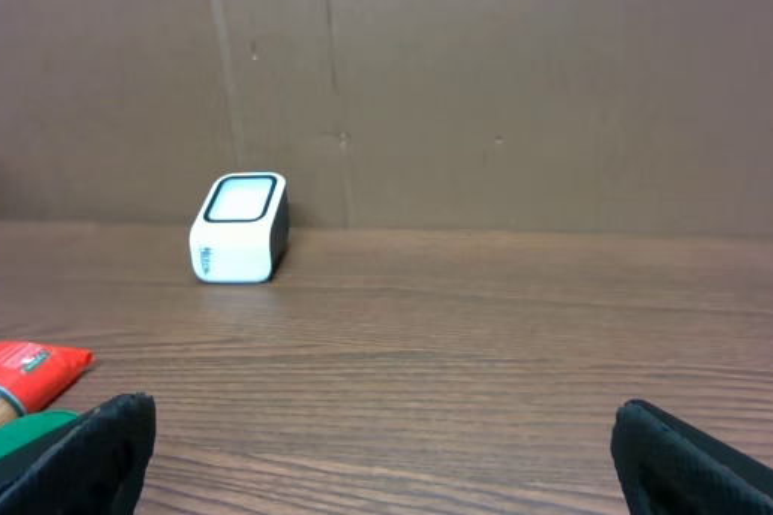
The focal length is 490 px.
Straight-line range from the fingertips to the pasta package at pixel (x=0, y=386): 370 mm.
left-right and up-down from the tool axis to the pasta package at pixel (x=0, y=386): Left: 271 mm, down: 162 mm.
